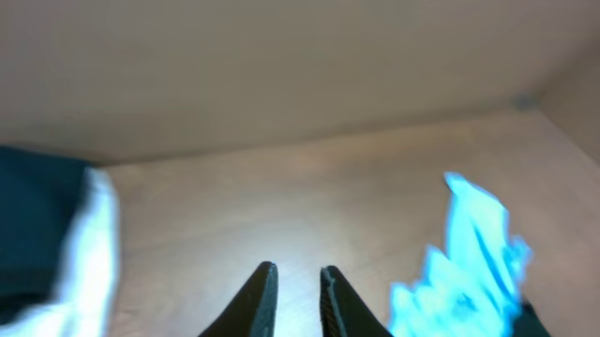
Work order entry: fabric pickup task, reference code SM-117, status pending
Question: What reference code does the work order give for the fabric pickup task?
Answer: The reference code for the fabric pickup task is SM-117.

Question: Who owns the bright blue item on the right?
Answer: Can't tell from the photo.

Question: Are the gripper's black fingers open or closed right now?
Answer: The gripper is open, with a gap between its two finger tips.

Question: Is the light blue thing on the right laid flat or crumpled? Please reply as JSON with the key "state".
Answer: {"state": "crumpled"}

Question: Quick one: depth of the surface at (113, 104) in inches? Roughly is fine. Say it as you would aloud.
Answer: Seventeen inches

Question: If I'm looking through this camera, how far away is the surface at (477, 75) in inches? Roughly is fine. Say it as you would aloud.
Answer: Twenty-seven inches

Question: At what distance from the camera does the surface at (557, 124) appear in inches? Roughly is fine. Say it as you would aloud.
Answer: Thirty-five inches

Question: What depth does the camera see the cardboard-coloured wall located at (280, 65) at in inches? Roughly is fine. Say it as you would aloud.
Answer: Eighteen inches

